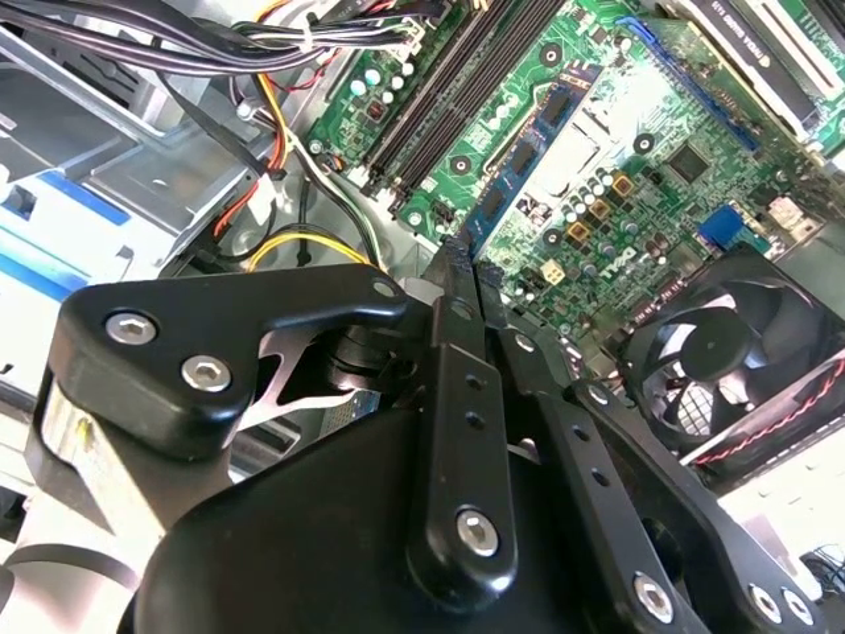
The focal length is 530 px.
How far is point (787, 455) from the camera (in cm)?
21.4
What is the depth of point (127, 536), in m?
0.071
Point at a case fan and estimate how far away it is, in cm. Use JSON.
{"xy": [718, 358], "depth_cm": 25.0}
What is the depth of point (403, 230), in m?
0.339
